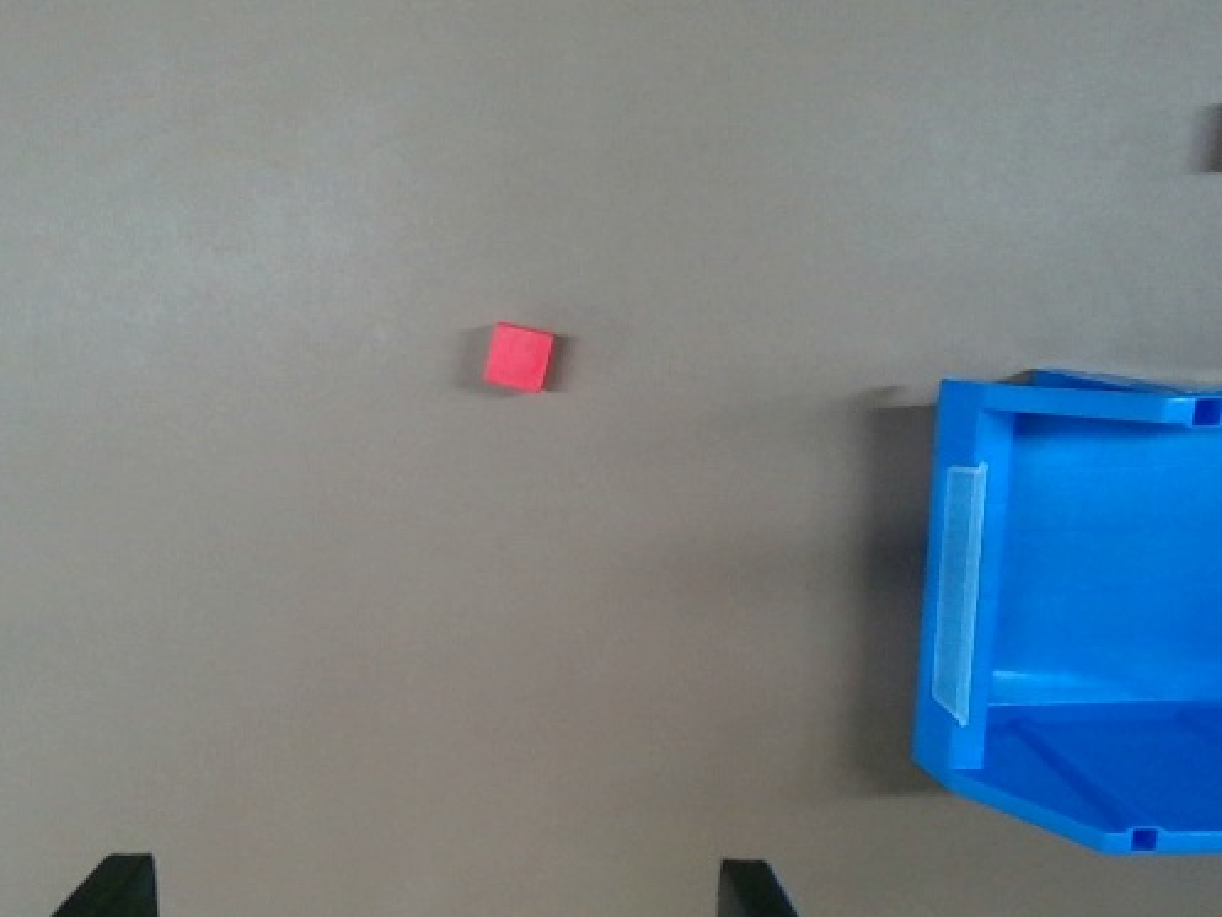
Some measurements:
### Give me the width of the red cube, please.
approximately 1.3 inches

